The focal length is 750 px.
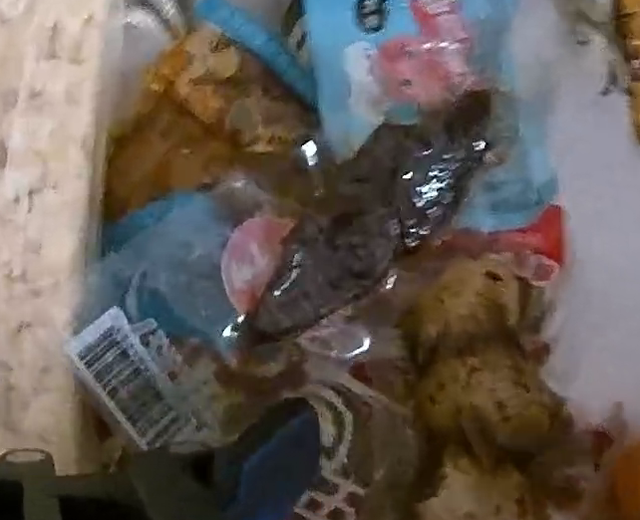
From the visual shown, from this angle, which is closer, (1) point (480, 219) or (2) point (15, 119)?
(2) point (15, 119)

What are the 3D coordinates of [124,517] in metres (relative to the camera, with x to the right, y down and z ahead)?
(-0.026, 0.032, 0.087)

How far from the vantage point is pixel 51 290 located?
147mm

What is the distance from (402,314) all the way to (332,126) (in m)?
0.051

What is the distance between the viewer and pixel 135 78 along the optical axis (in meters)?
0.193

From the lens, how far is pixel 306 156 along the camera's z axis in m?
0.193

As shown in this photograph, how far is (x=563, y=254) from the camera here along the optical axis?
0.633 feet

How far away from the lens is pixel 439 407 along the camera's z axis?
0.163 meters

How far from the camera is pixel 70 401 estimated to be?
0.469ft

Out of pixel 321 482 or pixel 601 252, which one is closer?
pixel 321 482

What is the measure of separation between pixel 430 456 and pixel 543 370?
0.038m

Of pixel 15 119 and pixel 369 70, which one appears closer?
pixel 15 119

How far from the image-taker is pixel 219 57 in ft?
0.640

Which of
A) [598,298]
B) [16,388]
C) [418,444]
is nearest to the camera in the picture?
[16,388]

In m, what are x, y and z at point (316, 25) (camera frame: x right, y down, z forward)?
(-0.002, -0.060, 0.183)

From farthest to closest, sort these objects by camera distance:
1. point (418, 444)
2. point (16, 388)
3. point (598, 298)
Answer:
point (598, 298)
point (418, 444)
point (16, 388)

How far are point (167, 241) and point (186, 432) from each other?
41 millimetres

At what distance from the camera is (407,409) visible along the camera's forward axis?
0.172m

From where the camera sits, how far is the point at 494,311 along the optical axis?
0.562 feet

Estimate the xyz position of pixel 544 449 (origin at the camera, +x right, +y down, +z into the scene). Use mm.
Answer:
(51, 45, 163)

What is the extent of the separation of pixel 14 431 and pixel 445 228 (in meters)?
0.108

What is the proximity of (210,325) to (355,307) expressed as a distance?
0.107ft

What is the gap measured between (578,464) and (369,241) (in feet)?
0.238
